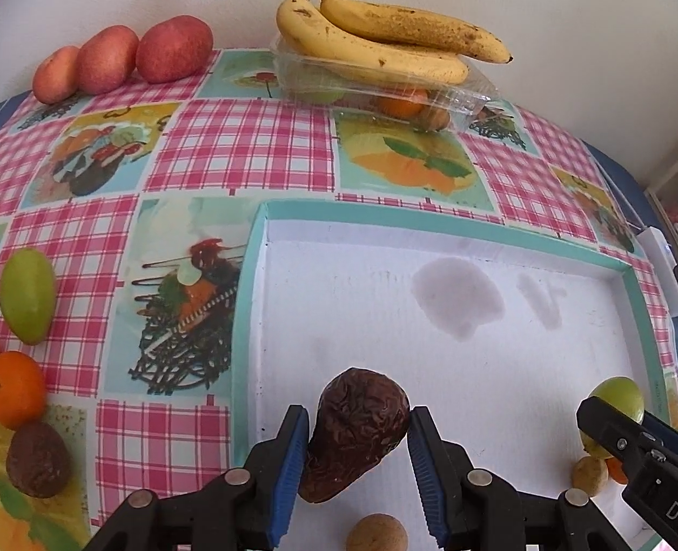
(1) Tell me the distance from the camera to the tray at x=247, y=324. Report lengths in centimeters. Format: JSON
Solution: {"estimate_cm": 12.5}
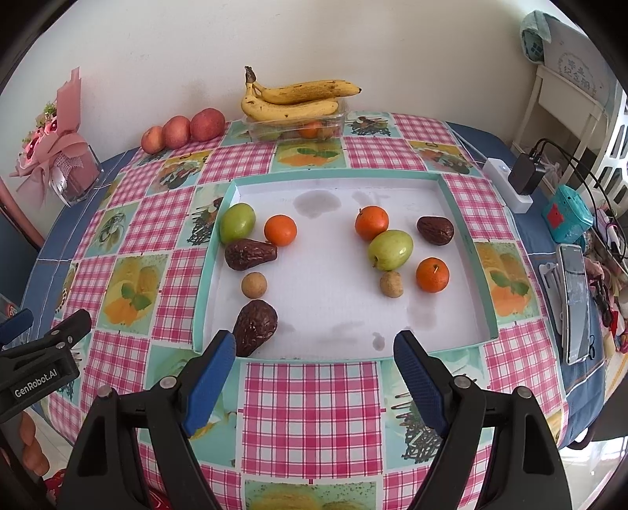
(2) Tell me the distance from the camera to the dark wrinkled avocado at x=249, y=254. Report lengths in centimeters. Format: JSON
Solution: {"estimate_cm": 24.3}
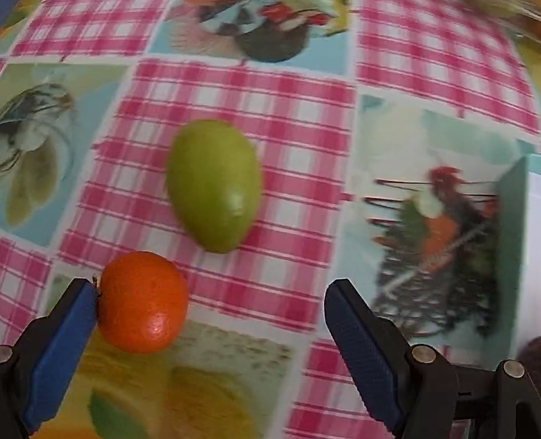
(3) Tell me the distance from the camera to the surface at x=444, y=346. Report lengths in centimeters. Format: JSON
Solution: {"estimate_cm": 13.4}
